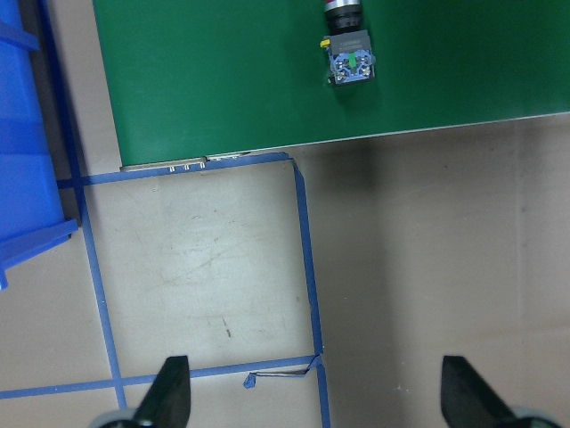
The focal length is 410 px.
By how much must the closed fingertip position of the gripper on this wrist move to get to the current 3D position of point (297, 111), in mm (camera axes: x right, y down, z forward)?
(-3, -152, 213)

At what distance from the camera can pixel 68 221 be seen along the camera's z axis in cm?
43.6

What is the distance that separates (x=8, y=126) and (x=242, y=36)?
228mm

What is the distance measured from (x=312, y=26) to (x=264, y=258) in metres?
0.243

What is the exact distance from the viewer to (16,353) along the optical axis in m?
0.480

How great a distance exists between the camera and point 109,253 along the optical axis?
0.462 metres

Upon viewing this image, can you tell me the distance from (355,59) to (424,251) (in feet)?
0.764

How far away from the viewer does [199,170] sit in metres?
0.449

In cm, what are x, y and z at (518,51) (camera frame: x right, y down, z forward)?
(20.7, -14.7, 36.9)

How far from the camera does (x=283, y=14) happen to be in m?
0.361

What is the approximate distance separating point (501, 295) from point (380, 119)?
0.869ft

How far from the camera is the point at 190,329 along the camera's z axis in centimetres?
47.9

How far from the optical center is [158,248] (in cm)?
46.2

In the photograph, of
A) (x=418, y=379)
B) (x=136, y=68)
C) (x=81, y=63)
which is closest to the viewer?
(x=136, y=68)

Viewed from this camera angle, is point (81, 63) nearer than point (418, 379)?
Yes

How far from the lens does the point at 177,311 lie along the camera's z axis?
1.559 ft

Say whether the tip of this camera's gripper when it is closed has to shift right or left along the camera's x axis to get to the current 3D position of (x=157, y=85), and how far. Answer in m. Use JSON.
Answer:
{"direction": "left", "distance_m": 0.128}

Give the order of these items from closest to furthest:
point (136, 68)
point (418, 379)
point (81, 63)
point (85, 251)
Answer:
point (136, 68)
point (81, 63)
point (85, 251)
point (418, 379)

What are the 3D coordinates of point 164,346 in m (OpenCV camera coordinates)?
(-0.144, 0.152, 0.482)

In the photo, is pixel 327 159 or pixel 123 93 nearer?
pixel 123 93

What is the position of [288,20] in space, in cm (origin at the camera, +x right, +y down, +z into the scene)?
(0.1, -17.0, 36.2)

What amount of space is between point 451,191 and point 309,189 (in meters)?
0.157

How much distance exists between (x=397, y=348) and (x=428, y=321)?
48mm

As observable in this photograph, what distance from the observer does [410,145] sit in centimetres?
44.9

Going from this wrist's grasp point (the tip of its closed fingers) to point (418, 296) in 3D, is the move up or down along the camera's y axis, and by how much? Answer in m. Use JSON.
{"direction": "down", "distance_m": 0.036}

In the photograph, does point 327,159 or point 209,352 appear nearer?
point 327,159

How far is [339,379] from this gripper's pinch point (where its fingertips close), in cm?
36.3
